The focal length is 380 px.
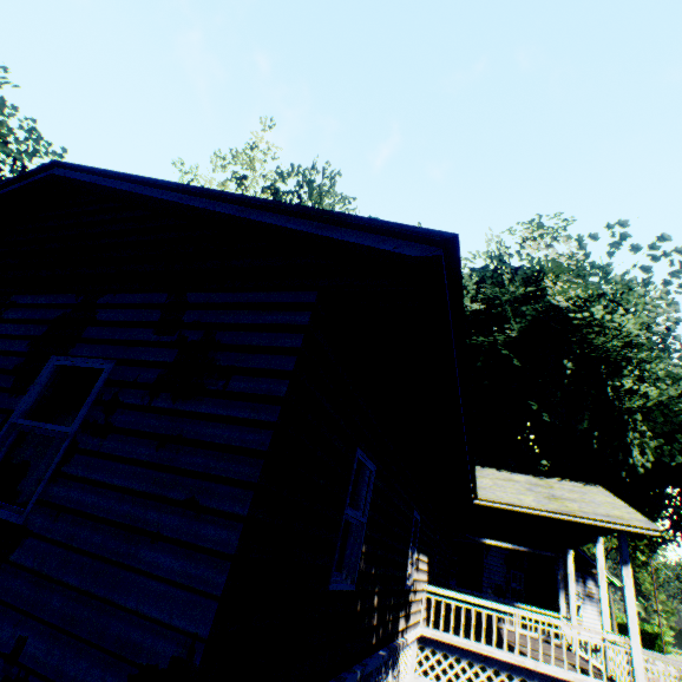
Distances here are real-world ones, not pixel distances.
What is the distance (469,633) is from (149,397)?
45.0 feet

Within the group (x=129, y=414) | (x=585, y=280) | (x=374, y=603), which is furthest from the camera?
(x=585, y=280)

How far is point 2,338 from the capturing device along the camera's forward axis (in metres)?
4.94

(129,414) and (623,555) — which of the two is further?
(623,555)

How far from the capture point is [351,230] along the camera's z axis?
125 inches

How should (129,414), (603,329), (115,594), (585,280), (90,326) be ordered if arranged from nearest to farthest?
(115,594), (129,414), (90,326), (603,329), (585,280)

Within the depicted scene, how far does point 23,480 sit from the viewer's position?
33.7 feet

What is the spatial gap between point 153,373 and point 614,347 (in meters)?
18.3

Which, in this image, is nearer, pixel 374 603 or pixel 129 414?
pixel 129 414

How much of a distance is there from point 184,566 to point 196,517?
32 cm

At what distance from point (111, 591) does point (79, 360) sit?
2485mm

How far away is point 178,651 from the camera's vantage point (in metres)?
2.39

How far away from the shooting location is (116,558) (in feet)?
9.33

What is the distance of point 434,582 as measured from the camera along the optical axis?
13.0m

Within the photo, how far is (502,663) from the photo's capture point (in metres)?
9.25

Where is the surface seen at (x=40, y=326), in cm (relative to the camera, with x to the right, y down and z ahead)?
(-378, -19, 482)

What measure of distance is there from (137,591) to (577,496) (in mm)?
13555

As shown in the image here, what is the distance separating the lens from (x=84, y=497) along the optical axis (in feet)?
10.6

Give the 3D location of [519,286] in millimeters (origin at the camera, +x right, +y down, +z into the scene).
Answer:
(8847, -2738, 18540)

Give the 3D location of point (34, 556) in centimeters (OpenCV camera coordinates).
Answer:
(-245, 172, 307)

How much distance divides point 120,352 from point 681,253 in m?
24.3

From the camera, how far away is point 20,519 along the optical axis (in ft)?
10.8
